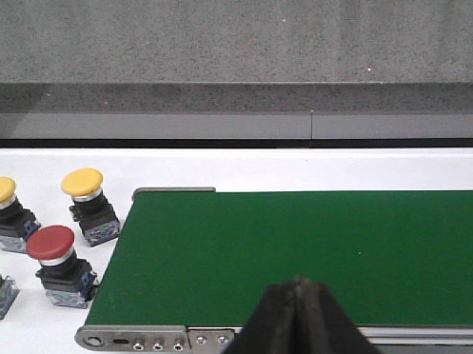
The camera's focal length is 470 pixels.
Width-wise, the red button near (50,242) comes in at 3.7 centimeters.
